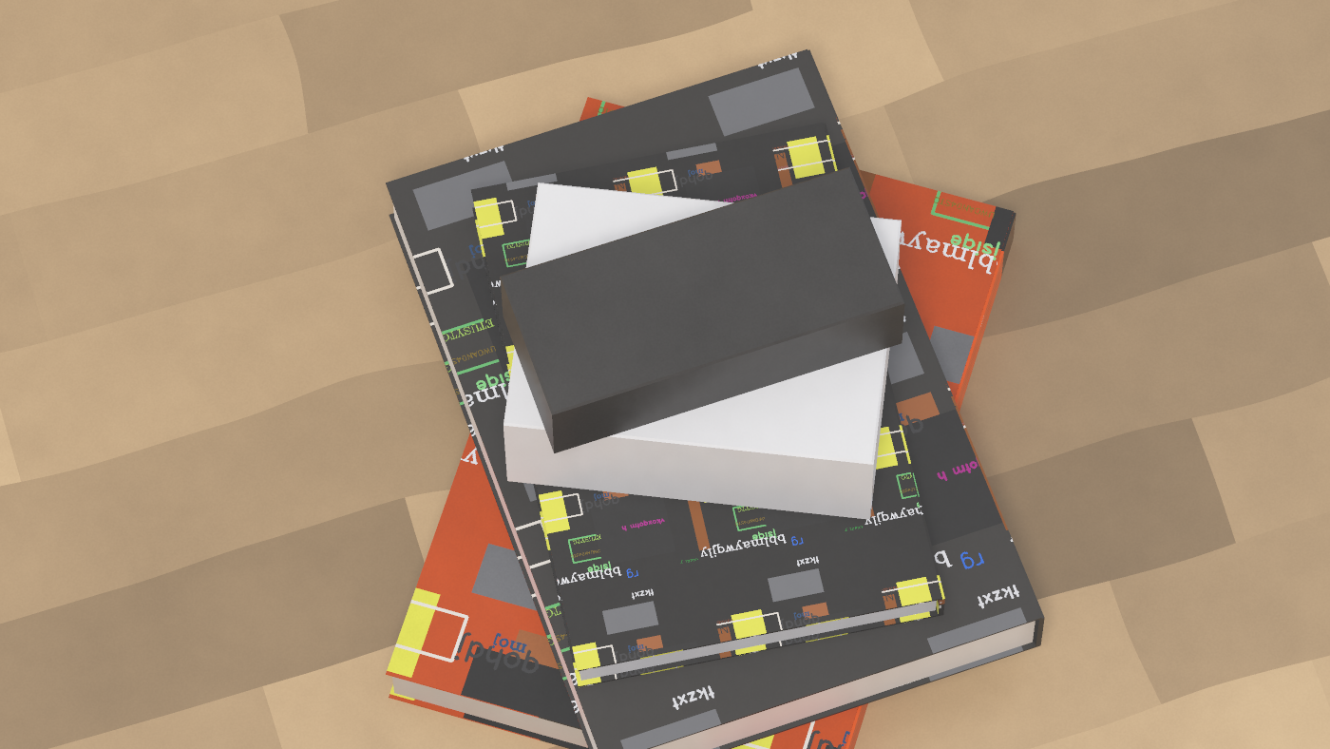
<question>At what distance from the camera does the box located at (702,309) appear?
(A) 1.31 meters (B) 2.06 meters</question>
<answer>(B) 2.06 meters</answer>
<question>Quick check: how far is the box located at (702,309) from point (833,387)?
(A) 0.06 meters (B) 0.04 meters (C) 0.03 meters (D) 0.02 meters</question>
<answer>(A) 0.06 meters</answer>
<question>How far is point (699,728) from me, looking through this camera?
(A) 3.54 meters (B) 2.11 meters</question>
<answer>(B) 2.11 meters</answer>
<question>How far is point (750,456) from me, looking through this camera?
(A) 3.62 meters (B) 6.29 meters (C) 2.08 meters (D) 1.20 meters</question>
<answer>(C) 2.08 meters</answer>
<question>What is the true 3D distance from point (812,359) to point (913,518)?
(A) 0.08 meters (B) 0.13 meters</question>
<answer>(A) 0.08 meters</answer>
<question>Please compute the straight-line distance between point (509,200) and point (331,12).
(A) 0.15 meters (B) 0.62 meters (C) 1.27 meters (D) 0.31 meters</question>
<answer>(A) 0.15 meters</answer>
